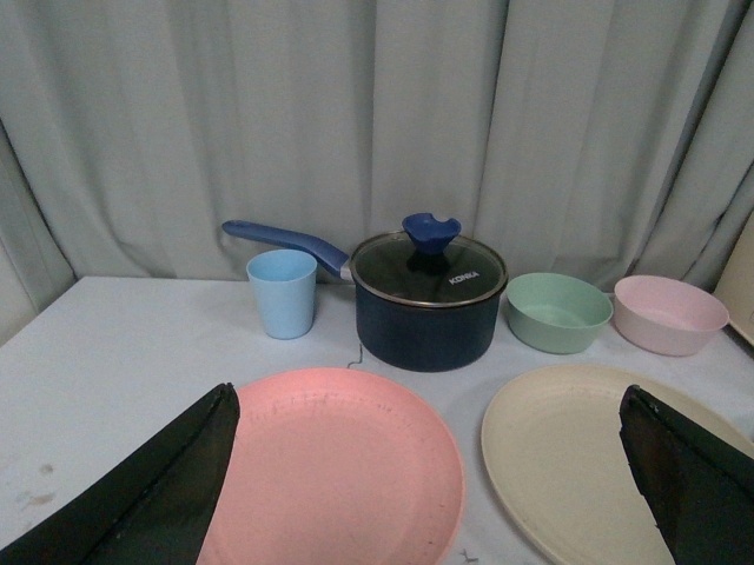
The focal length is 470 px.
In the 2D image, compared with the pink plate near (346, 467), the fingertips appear higher.
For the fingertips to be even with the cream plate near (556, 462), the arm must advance 19.2 cm.
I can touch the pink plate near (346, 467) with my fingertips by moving 3.4 cm to the left, 25.5 cm down and 18.7 cm forward.
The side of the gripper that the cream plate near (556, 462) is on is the right.
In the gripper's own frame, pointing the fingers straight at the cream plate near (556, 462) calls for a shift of 14.4 cm to the right and 25.5 cm down.
